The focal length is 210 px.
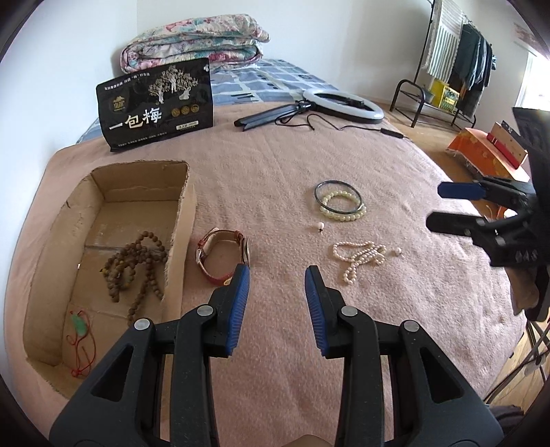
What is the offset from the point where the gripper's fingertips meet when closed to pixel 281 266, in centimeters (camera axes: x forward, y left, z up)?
(8.3, -0.6, -1.6)

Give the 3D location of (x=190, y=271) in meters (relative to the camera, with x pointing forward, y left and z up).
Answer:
(0.199, 0.086, -0.055)

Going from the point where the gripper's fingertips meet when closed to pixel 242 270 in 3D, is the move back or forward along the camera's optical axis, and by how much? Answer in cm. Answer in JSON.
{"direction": "back", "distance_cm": 2.2}

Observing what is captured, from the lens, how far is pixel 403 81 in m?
1.308

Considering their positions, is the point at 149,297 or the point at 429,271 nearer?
the point at 149,297

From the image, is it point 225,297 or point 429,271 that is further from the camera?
point 429,271

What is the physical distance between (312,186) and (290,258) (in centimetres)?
12.2

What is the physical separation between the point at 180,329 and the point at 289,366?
13.1 cm

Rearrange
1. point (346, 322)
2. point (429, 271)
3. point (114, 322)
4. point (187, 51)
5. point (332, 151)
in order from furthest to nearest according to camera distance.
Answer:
point (187, 51) → point (332, 151) → point (429, 271) → point (114, 322) → point (346, 322)

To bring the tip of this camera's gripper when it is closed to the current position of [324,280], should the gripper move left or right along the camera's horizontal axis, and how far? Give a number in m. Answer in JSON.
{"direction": "right", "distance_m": 0.050}

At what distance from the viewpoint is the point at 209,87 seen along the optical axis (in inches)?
13.49

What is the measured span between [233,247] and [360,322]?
172 millimetres

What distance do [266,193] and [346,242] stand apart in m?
0.120

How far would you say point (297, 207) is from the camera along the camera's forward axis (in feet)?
0.886

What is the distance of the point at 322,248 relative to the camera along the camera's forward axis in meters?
0.231

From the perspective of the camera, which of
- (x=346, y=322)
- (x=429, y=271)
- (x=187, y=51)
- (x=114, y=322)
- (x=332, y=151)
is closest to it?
(x=346, y=322)

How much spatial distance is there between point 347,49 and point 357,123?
1448 mm

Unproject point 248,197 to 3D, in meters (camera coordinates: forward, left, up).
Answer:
(0.273, 0.036, 0.026)

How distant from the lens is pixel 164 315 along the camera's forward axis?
119mm

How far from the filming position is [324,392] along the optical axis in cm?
13.3

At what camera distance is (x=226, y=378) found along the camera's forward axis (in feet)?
0.450

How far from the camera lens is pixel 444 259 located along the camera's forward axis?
22.9 centimetres

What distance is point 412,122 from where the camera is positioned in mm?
1420

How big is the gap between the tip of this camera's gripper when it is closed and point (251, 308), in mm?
75

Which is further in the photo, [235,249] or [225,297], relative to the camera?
[235,249]

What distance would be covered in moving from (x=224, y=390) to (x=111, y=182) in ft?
0.915

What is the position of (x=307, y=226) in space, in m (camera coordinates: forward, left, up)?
(0.250, -0.037, -0.011)
